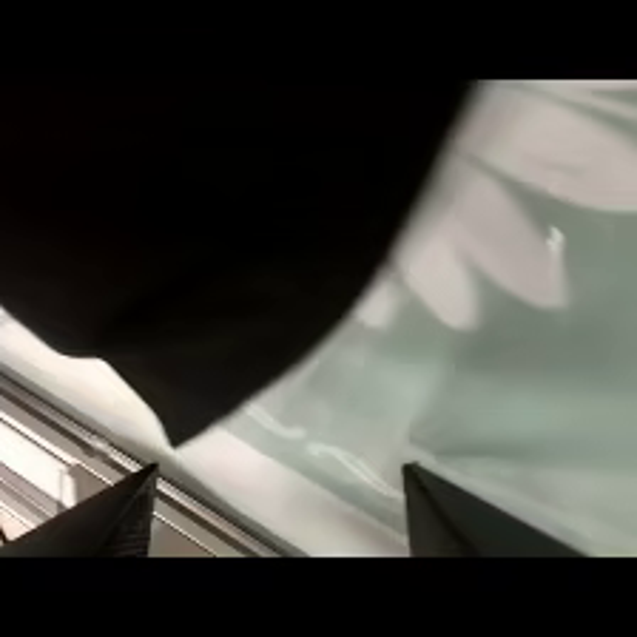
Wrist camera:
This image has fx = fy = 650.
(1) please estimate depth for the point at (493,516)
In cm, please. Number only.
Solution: 15.4
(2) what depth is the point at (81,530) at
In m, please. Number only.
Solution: 0.142
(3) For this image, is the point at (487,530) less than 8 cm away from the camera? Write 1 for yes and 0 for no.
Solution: 0
